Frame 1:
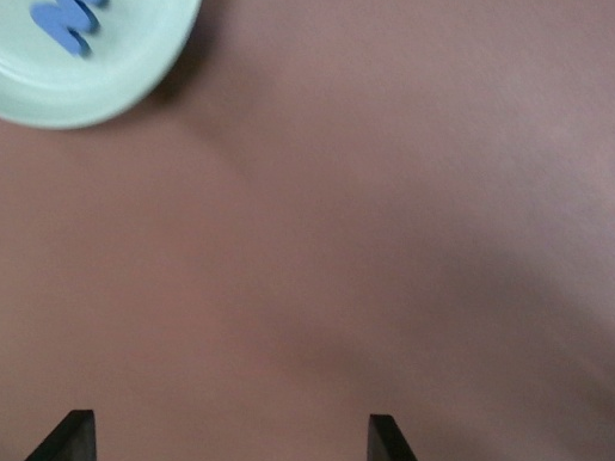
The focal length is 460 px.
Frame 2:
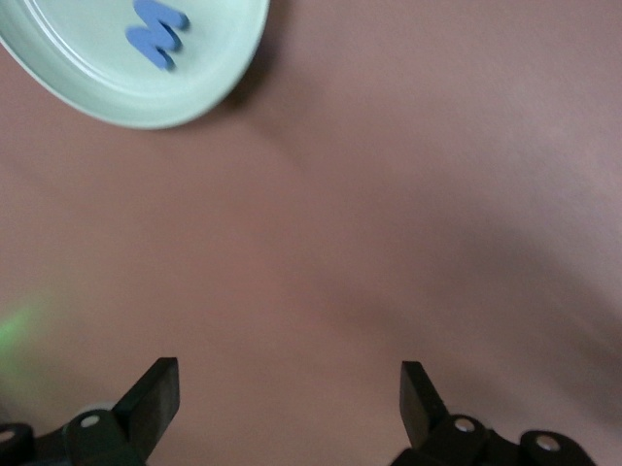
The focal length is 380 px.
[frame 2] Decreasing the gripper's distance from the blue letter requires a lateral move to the left.
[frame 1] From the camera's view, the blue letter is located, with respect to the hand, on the left.
